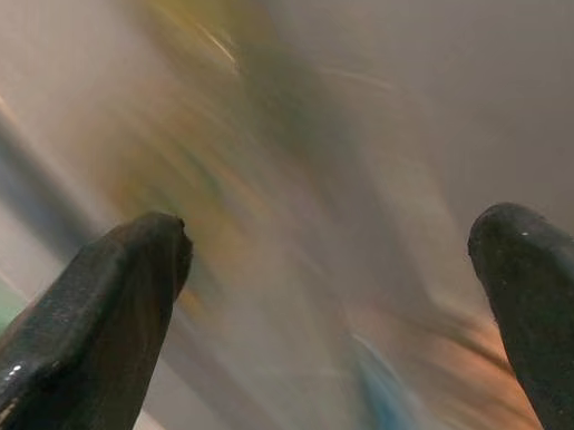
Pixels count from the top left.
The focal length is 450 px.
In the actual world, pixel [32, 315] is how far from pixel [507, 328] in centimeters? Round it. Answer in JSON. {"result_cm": 8}
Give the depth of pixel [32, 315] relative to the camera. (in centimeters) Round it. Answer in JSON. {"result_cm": 7}
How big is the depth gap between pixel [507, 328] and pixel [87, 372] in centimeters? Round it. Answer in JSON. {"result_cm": 3}
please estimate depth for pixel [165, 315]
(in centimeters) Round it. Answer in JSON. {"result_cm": 9}
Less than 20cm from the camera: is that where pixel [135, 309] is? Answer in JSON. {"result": true}
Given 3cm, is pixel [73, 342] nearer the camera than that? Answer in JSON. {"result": false}
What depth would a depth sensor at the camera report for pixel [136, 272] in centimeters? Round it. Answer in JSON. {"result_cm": 8}
